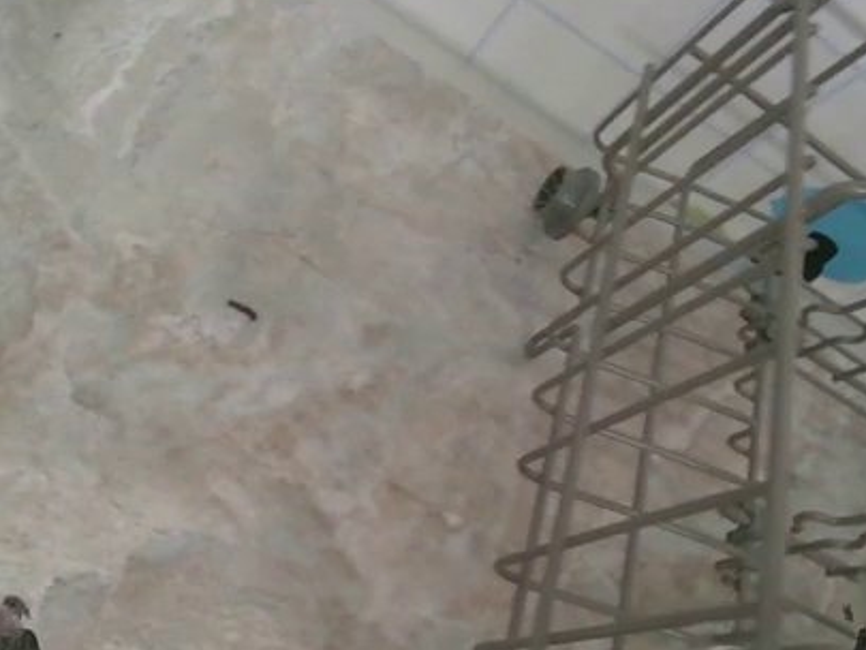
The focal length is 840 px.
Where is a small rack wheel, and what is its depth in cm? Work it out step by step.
Pixel: (567, 197)
Edges: (541, 218), (598, 172)
Span in the image = sqrt((598 - 541)^2 + (218 - 172)^2) = 73 px
Actual span ≈ 3.2 cm
Distance from the camera = focal length * actual span / span in the image = 840 * 3.2 / 73 = 36.8 cm
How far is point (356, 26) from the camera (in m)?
0.395
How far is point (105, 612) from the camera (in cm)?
25.7
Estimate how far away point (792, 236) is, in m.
0.216
